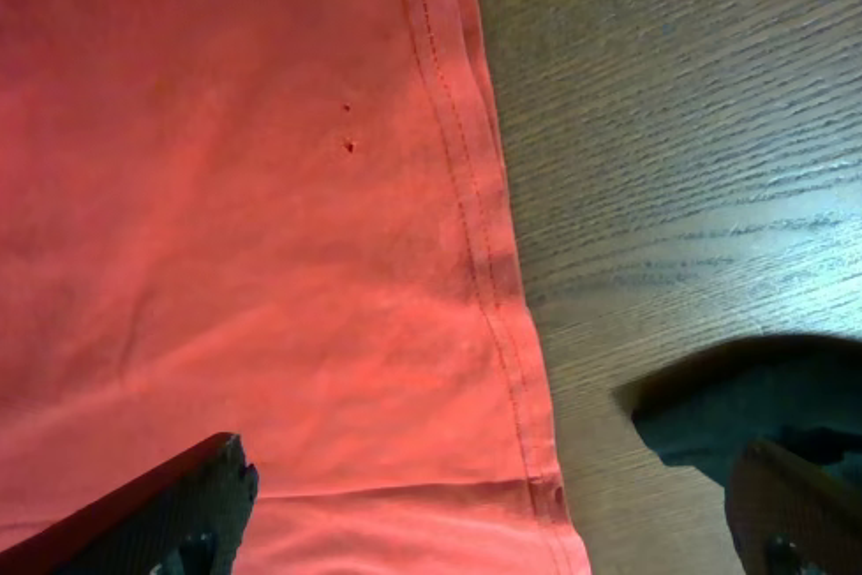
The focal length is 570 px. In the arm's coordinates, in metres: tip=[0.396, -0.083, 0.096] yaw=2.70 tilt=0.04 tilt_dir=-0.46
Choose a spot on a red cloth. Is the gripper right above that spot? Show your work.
Red cloth: at (224, 251)
Going straight down, the gripper lands at: (501, 231)
Offset right in the picture ≈ -0.095 m
Offset up in the picture ≈ -0.008 m
Picture right, in the arm's axes = (cos(yaw), sin(yaw)) = (cos(2.70), sin(2.70)) = (-0.904, 0.427)
Picture up, in the arm's axes = (-sin(yaw), cos(yaw)) = (-0.427, -0.904)
Move = offset right × picture right + offset up × picture up = -0.095 × (-0.904, 0.427) + (-0.008) × (-0.427, -0.904) = (0.089, -0.033) m
Goal = tip + move = (0.396, -0.083) + (0.089, -0.033) = (0.485, -0.116) m
Distance to move = √(0.089² + (-0.033)²) = 0.095 m
Lined up (within 0.02 m)? 0.095 ≥ 0.02, so no
